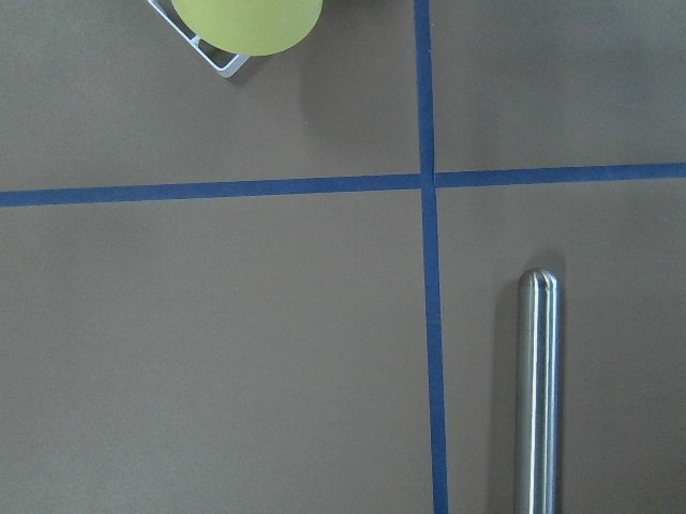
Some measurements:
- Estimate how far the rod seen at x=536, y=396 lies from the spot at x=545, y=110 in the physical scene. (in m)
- 0.185 metres
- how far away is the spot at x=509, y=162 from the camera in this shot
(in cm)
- 32.6 centimetres
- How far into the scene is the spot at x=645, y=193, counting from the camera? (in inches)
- 12.9 inches
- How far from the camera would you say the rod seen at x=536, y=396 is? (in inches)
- 12.6 inches
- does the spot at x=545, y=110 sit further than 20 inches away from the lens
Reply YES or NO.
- NO
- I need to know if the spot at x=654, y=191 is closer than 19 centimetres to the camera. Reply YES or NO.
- NO
